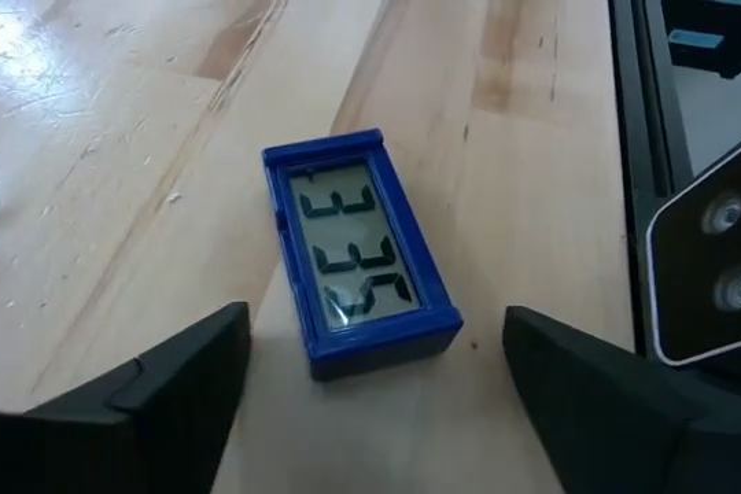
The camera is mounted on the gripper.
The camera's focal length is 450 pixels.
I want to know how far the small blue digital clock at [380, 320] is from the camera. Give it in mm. It's roughly 94 millimeters from the lens.
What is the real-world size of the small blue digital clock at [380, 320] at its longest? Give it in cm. Looks like 6.0 centimeters.
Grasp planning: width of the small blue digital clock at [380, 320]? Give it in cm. It's about 3.2 centimeters across.
